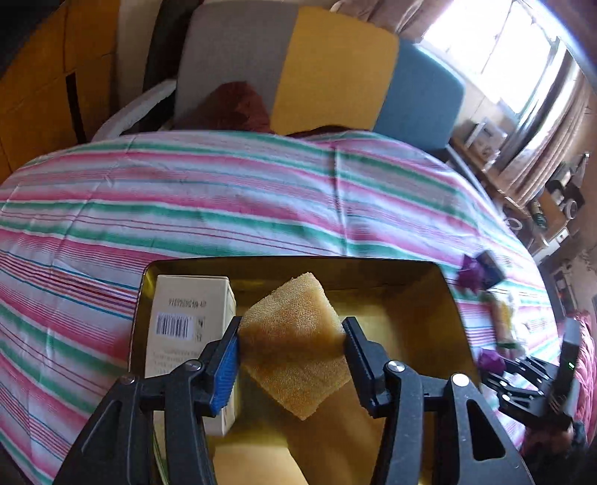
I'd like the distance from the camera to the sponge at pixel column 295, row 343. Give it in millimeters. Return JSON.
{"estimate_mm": 100}
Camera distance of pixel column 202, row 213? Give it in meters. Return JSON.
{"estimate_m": 0.241}
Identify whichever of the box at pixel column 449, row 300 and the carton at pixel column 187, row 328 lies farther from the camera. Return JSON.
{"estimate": "box"}
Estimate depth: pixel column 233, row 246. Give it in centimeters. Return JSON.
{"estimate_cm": 22.8}
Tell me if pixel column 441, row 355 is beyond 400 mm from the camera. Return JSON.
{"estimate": false}
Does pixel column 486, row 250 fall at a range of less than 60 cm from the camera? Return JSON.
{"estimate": true}
